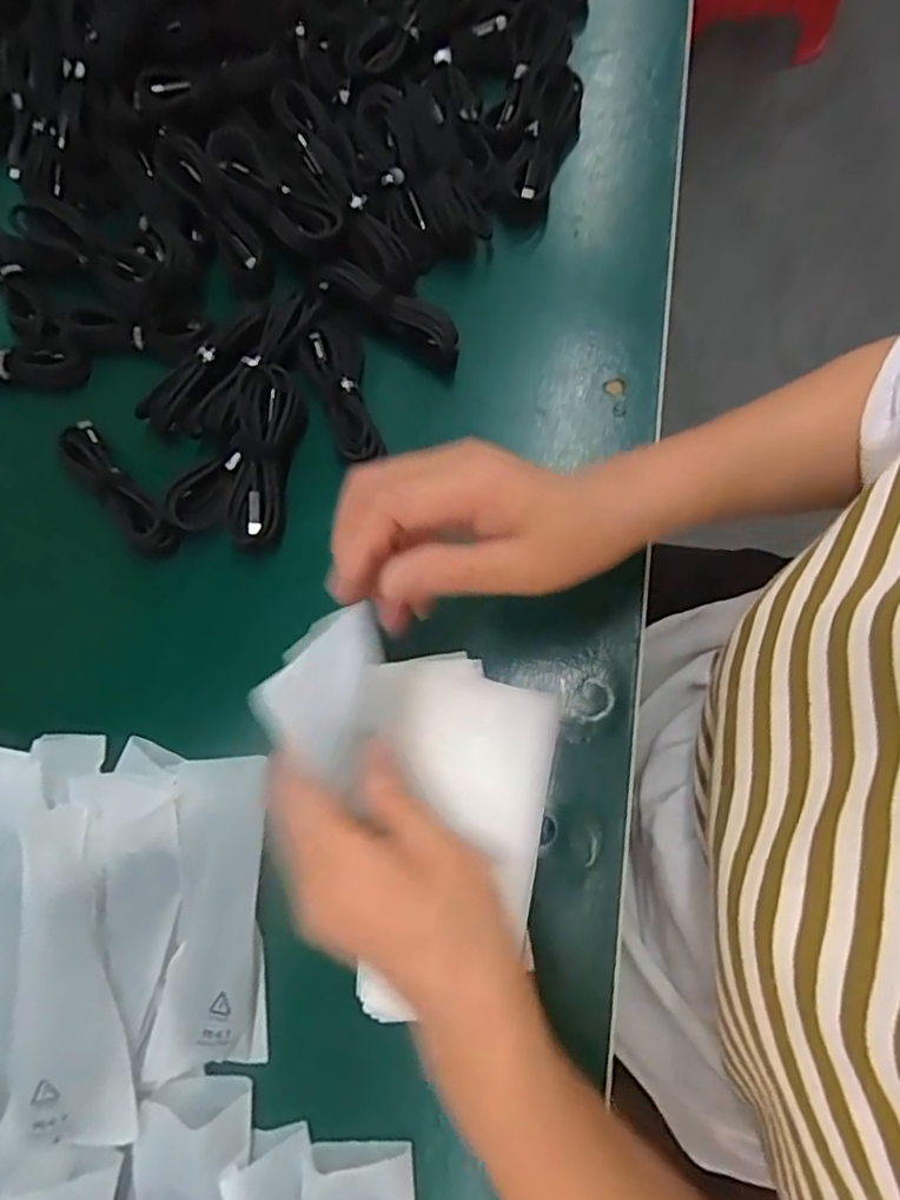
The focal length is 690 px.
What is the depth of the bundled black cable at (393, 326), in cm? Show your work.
Opposite edges: (317, 269), (458, 355)
True size ≈ 10.7 cm
Size in the image = √((458 - 317)² + (355 - 269)²) = 165 px
Distance = focal length · true size / size in the image = 690 · 10.7 / 165 = 44.7 cm
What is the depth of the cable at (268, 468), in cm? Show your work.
Opposite edges: (279, 366), (247, 551)
True size ≈ 11.6 cm
Size in the image = √((279 - 247)² + (551 - 366)²) = 188 px
Distance = focal length · true size / size in the image = 690 · 11.6 / 188 = 42.6 cm
